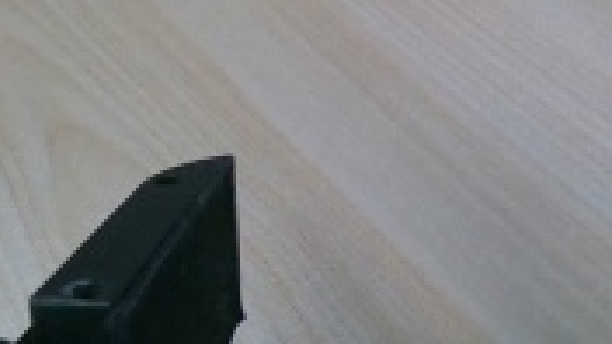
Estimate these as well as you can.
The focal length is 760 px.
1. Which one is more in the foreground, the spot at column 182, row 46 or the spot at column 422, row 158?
The spot at column 422, row 158, I think.
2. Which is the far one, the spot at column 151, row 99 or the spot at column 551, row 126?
The spot at column 151, row 99, by depth.
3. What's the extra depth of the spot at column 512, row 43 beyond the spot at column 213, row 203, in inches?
About 2.7 inches further away.
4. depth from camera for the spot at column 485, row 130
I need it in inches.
5.9 inches.
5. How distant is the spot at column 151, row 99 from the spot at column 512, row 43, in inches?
I'd say 3.2 inches.
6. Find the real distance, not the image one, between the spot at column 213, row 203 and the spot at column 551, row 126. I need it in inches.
approx 3.3 inches
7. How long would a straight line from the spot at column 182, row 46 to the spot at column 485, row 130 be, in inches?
That's roughly 3.0 inches.
